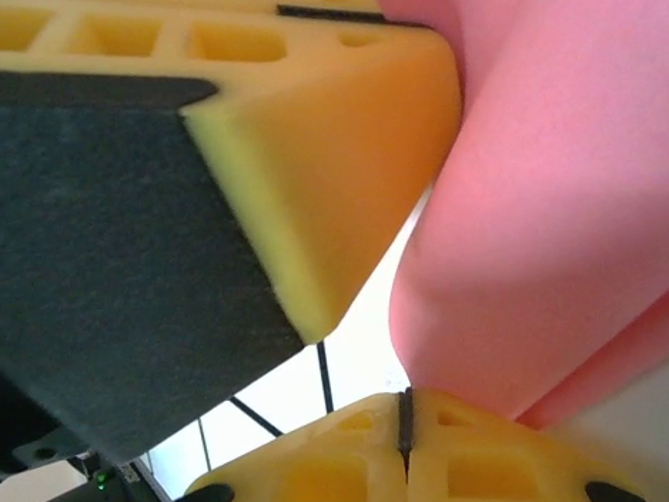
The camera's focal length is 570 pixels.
Question: I'm trying to aim at the pink paper at (x=646, y=24) — tell me the sideways and up/down shift.
A. right: 23mm, up: 64mm
B. right: 23mm, down: 64mm
C. left: 23mm, down: 64mm
D. left: 23mm, up: 64mm
Answer: A. right: 23mm, up: 64mm

